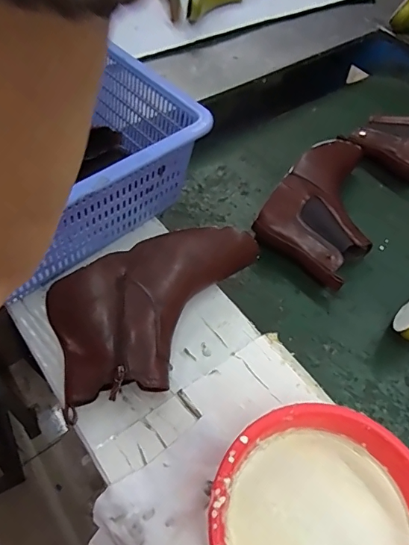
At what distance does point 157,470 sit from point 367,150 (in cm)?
63.4

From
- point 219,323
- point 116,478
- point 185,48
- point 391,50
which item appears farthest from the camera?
point 391,50

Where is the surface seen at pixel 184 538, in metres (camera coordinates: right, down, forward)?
(-0.018, 0.246, 0.405)

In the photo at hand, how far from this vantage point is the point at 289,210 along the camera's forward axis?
0.628 metres

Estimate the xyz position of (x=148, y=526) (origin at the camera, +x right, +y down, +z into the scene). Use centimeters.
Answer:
(-5.2, 23.6, 40.7)

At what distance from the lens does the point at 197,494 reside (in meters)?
0.422

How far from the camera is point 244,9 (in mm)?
1018

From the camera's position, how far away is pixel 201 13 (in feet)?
3.065

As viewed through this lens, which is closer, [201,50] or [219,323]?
[219,323]

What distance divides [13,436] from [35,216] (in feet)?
3.796

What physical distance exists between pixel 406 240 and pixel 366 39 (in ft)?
2.011

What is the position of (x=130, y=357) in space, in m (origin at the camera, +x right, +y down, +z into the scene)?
(-0.080, 0.092, 0.471)

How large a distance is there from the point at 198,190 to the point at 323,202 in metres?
0.211

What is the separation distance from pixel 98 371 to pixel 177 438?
0.358ft

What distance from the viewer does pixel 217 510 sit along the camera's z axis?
1.184 ft

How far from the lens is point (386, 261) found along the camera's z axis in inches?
26.06

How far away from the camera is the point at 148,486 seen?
0.433 metres

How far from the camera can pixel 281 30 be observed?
100.7 cm

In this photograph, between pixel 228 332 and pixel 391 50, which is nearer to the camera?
pixel 228 332

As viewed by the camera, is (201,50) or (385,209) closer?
(385,209)

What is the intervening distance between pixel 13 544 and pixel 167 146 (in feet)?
3.367

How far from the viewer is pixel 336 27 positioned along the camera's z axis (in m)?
1.040

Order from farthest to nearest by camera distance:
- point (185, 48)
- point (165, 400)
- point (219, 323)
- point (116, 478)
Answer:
point (185, 48) > point (219, 323) > point (165, 400) > point (116, 478)
